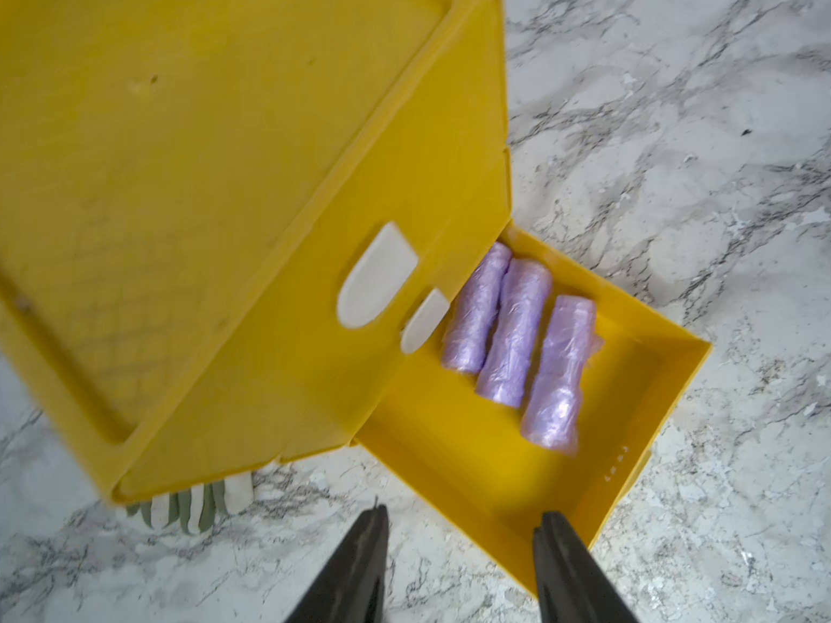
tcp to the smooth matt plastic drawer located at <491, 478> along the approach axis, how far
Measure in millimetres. 141 millimetres.
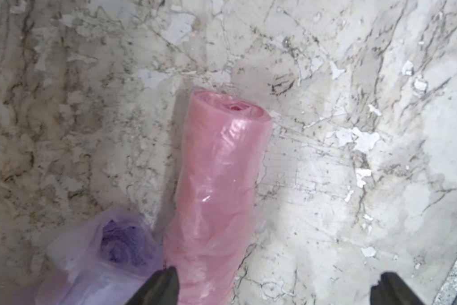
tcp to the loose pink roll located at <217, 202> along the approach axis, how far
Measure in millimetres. 35 millimetres.
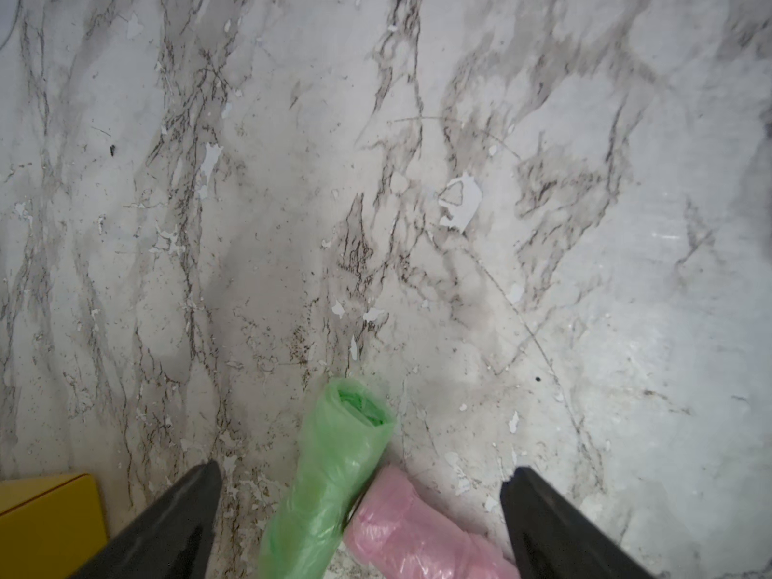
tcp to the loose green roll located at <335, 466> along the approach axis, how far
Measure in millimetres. 38 millimetres.
